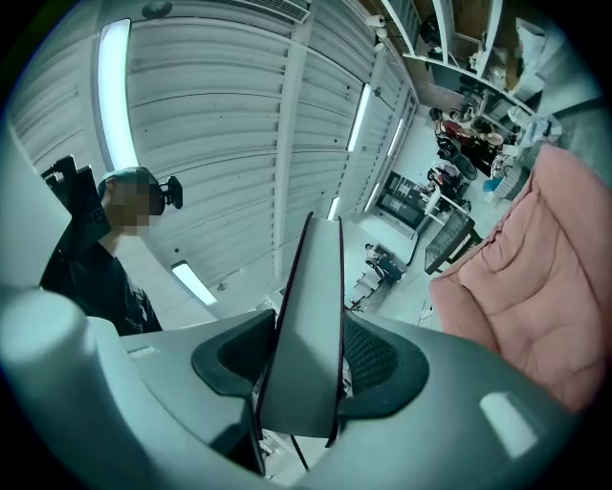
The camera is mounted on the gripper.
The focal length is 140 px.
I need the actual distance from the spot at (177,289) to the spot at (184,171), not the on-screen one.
Around 1.889 m
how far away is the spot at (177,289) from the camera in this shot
Around 1.844 m
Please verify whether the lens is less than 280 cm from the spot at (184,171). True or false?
True
